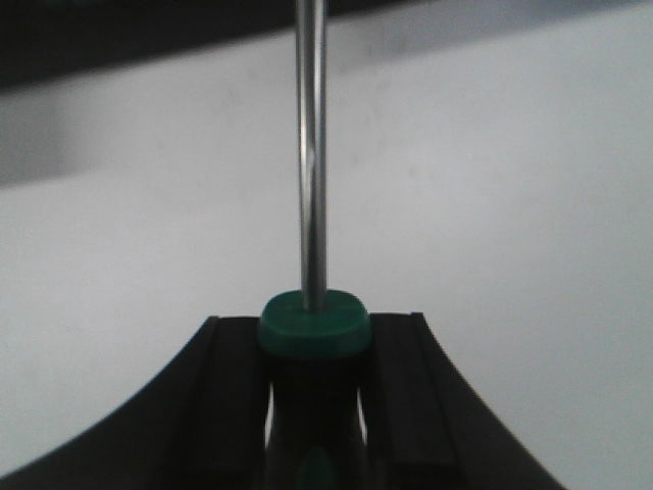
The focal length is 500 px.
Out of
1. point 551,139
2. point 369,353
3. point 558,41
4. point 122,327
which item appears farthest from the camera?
point 558,41

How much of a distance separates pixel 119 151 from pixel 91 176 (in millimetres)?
32

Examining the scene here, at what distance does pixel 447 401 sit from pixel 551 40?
1.745 feet

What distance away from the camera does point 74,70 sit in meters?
0.467

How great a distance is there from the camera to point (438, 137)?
1.515 ft

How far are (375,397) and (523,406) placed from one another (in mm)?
332

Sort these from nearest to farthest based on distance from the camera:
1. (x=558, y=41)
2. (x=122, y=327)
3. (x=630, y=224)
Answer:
(x=122, y=327), (x=630, y=224), (x=558, y=41)

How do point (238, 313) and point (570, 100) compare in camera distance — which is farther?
point (570, 100)

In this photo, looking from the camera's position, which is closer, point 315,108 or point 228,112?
point 315,108

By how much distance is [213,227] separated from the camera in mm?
416

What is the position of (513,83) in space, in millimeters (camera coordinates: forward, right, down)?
(490, 191, -134)

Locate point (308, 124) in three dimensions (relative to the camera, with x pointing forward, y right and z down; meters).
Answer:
(0.111, -0.002, -0.021)

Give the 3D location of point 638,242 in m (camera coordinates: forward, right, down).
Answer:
(0.423, 0.267, 0.017)

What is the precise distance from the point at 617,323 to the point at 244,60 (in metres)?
0.394

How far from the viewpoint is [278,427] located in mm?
98

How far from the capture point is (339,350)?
9.8 cm

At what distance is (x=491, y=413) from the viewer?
78 mm

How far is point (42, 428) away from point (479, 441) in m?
0.368

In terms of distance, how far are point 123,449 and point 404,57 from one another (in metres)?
0.487

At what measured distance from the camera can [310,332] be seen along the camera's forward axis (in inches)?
3.98

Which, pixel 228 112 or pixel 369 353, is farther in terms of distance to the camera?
pixel 228 112

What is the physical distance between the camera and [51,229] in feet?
1.345

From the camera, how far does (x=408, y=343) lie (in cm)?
9.4
